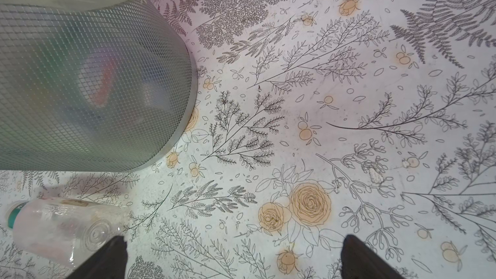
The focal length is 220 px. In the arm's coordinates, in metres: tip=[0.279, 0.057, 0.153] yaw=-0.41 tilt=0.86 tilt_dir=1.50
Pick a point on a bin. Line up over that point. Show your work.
Bin: pixel (24, 68)
Going straight down, the gripper lands at: (287, 226)
Offset right in the image ≈ -0.123 m
Offset up in the image ≈ 0.089 m
Image right, in the arm's axes = (cos(yaw), sin(yaw)) = (cos(-0.41), sin(-0.41)) = (0.917, -0.399)
Image up, in the arm's axes = (-sin(yaw), cos(yaw)) = (0.399, 0.917)
Move = offset right * image right + offset up * image up = -0.123 * (0.917, -0.399) + 0.089 * (0.399, 0.917) = (-0.077, 0.131) m
New position = tip + move = (0.279, 0.057) + (-0.077, 0.131) = (0.202, 0.188) m
Distance to move = sqrt((-0.077)^2 + 0.131^2) = 0.152 m
Already lined up (within 0.02 m)? 0.152 >= 0.02, so no
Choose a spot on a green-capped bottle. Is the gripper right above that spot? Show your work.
Green-capped bottle: pixel (59, 228)
Going straight down, the gripper lands at: (287, 226)
Offset right in the image ≈ -0.252 m
Offset up in the image ≈ -0.006 m
Image right, in the arm's axes = (cos(yaw), sin(yaw)) = (cos(-0.41), sin(-0.41)) = (0.917, -0.399)
Image up, in the arm's axes = (-sin(yaw), cos(yaw)) = (0.399, 0.917)
Move = offset right * image right + offset up * image up = -0.252 * (0.917, -0.399) + (-0.006) * (0.399, 0.917) = (-0.233, 0.095) m
New position = tip + move = (0.279, 0.057) + (-0.233, 0.095) = (0.046, 0.152) m
Distance to move = sqrt((-0.233)^2 + 0.095^2) = 0.252 m
Lined up (within 0.02 m)? 0.252 >= 0.02, so no
